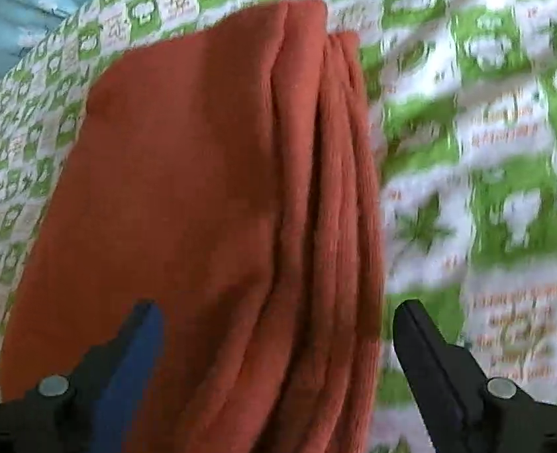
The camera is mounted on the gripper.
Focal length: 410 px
- How much further from the camera does the spot at pixel (18, 268) appear to be than the spot at pixel (204, 398)?
- 7.7in
- Range to the spot at pixel (111, 18)?
- 13.5in
- What depth does the camera see the sweater near (201, 227) at?
- 6.7in
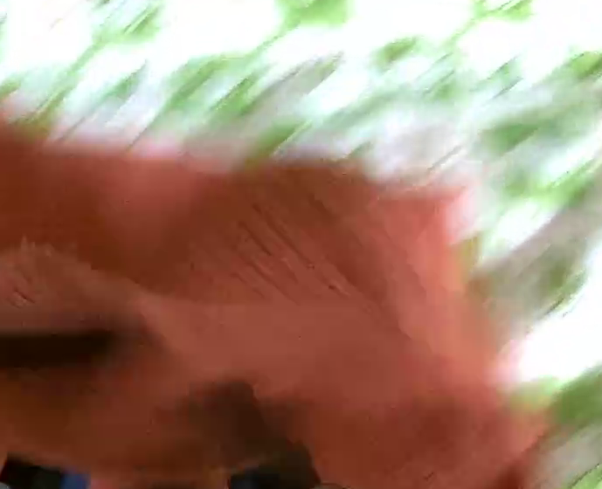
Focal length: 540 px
- Range to the spot at pixel (6, 77)?
- 8.1in
- What depth does the camera see the garment near (161, 244) at?
- 5.9in
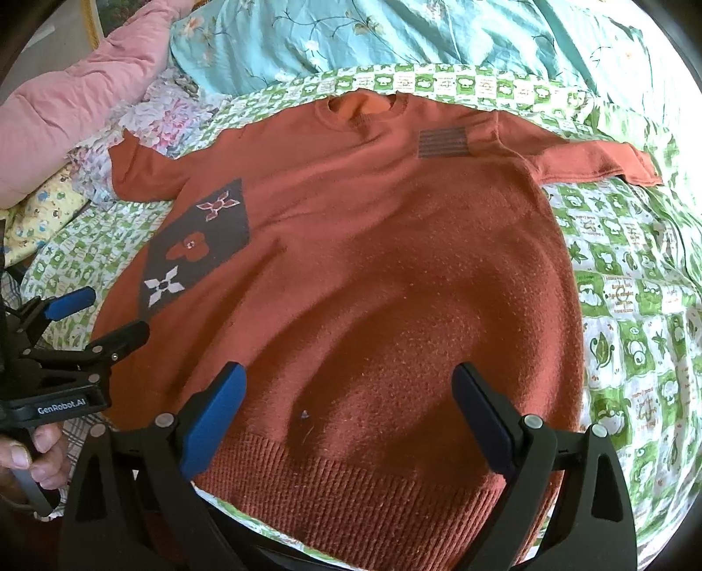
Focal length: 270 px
- Range to the spot at pixel (347, 345)?
- 6.7in
- What depth does the camera see the spot at pixel (198, 290) at?
- 9.0in
